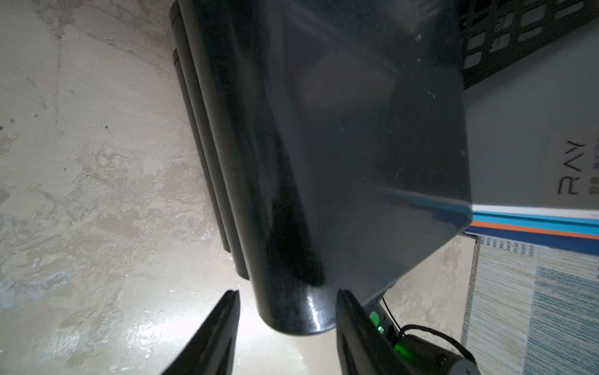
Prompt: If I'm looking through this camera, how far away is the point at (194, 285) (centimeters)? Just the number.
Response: 24.7

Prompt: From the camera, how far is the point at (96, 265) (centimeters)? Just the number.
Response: 20.6

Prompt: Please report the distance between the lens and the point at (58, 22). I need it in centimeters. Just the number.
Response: 18.7

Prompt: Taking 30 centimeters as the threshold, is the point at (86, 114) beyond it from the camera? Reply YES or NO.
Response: NO.

